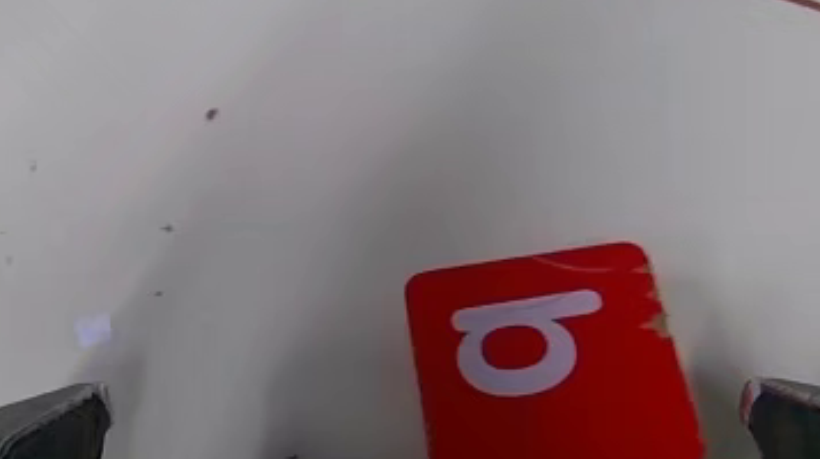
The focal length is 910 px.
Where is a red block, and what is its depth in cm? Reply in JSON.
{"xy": [557, 400], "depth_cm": 10.5}
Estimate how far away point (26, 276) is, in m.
0.133
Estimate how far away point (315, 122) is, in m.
0.140
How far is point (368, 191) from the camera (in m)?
0.133
